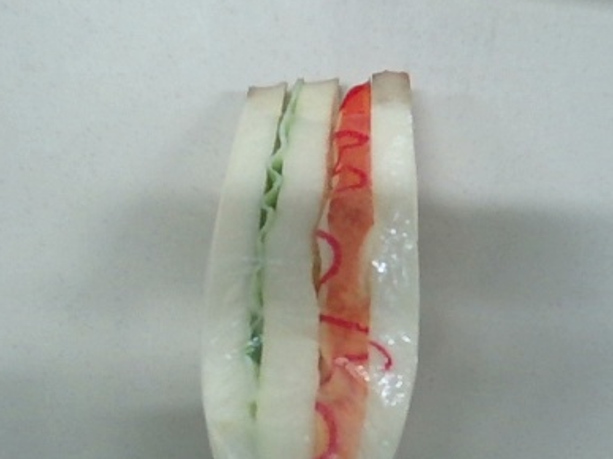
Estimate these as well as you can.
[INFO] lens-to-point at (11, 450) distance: 220 mm
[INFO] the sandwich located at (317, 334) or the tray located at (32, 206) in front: the sandwich
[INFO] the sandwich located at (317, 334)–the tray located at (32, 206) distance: 120 mm
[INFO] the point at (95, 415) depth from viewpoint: 217 mm
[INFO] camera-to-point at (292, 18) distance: 191 mm
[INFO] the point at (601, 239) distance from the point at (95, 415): 186 mm
